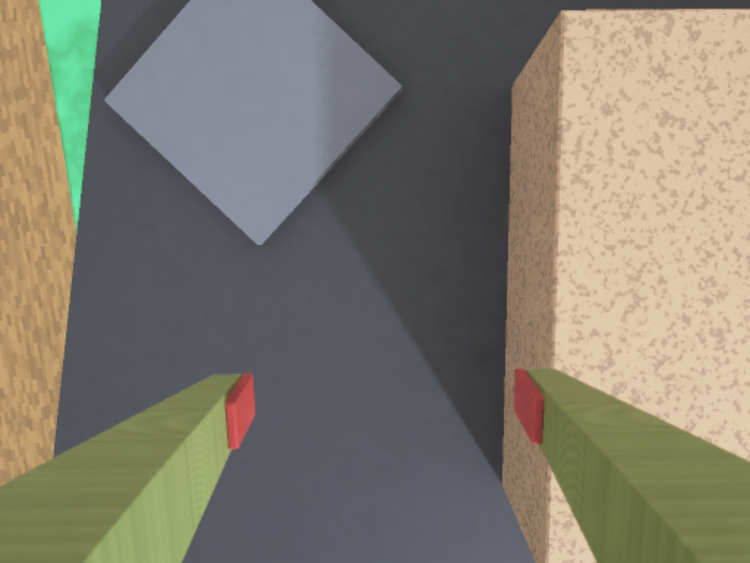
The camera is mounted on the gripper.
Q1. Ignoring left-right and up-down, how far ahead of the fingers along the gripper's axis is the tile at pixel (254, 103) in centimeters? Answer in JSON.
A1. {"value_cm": 10.3}

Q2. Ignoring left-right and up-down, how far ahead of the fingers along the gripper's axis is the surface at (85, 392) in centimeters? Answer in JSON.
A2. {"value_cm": 9.4}

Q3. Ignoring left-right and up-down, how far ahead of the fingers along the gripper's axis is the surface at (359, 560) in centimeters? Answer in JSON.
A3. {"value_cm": 7.8}

